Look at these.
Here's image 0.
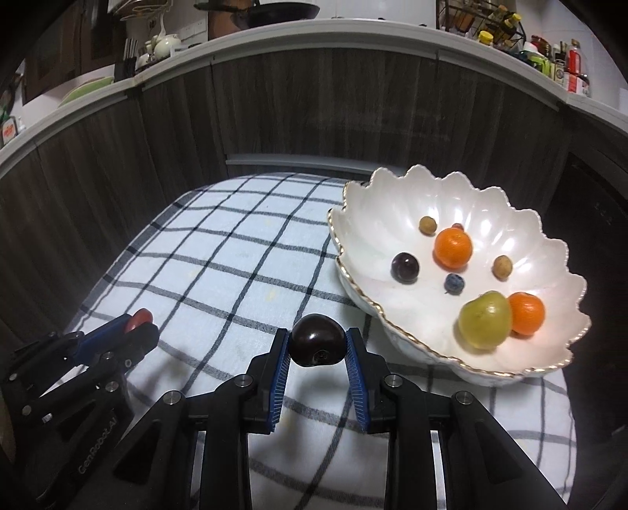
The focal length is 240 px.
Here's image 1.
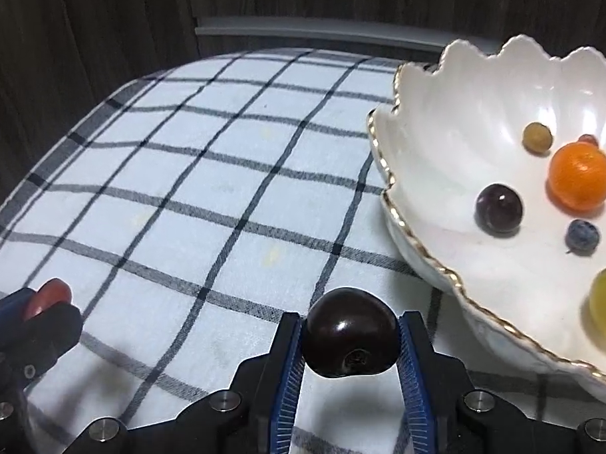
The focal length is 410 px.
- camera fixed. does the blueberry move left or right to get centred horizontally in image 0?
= left
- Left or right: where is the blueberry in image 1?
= right
